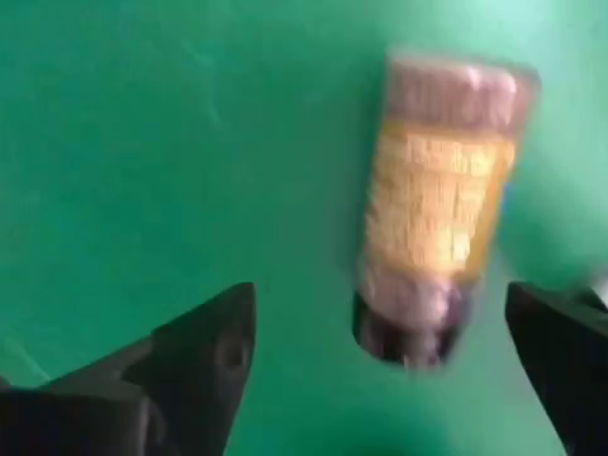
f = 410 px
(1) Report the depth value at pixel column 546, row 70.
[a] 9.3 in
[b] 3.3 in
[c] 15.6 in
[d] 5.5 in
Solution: d
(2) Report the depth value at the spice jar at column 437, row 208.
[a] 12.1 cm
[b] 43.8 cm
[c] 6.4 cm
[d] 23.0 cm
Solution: a
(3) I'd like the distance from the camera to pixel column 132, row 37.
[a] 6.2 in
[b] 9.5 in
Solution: a
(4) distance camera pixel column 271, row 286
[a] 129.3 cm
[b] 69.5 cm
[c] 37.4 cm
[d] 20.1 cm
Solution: d
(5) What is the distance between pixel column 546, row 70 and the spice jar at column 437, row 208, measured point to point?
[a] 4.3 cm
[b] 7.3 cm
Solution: b
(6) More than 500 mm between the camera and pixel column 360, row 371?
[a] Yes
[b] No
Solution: b
